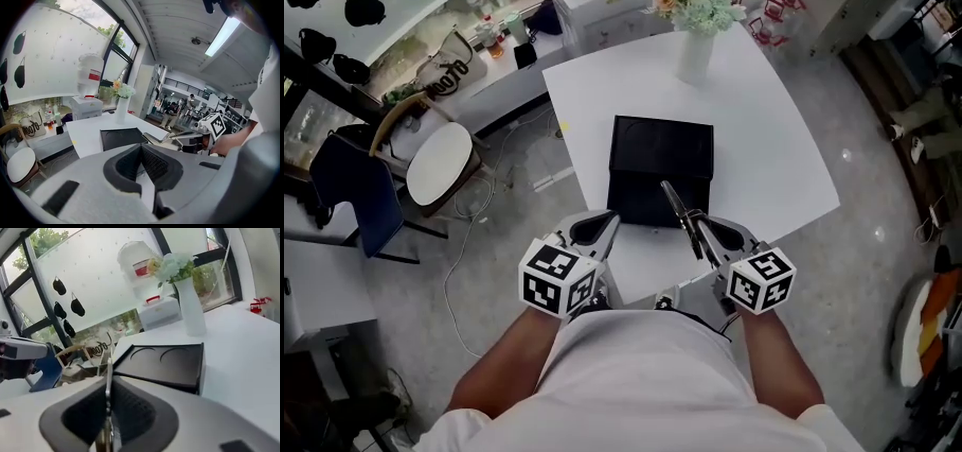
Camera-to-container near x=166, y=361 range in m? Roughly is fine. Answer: 0.3 m
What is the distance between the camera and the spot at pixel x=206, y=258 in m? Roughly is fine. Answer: 1.2 m
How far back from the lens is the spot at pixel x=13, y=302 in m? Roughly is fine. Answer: 1.2 m
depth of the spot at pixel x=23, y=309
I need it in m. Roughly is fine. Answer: 1.3 m
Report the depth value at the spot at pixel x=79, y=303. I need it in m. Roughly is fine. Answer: 1.3 m
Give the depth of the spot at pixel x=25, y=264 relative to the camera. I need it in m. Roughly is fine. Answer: 0.9 m
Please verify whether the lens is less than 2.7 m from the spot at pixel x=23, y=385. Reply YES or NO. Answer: YES
